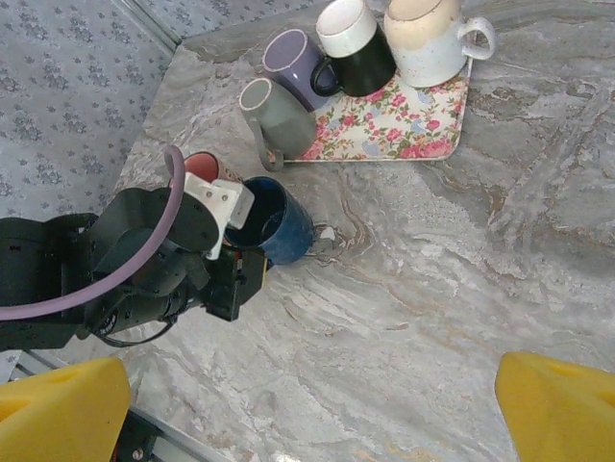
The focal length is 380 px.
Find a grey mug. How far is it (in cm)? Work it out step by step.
Pixel: (274, 110)
Edge pixels: (251, 82), (297, 156)
Apparent size = sqrt((297 - 251)**2 + (156 - 82)**2) = 87 px
True size ~ 11.9 cm
Distance from the camera = focal length * true size / apparent size = 380 * 11.9 / 87 = 52.0 cm
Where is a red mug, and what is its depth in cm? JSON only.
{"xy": [200, 166], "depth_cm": 49.1}
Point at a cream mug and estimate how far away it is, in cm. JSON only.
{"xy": [428, 43], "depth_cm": 42.8}
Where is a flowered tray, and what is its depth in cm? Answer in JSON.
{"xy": [384, 135], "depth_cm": 49.6}
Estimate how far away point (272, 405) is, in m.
0.44
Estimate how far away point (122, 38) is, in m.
0.82
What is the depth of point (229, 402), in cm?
46.6
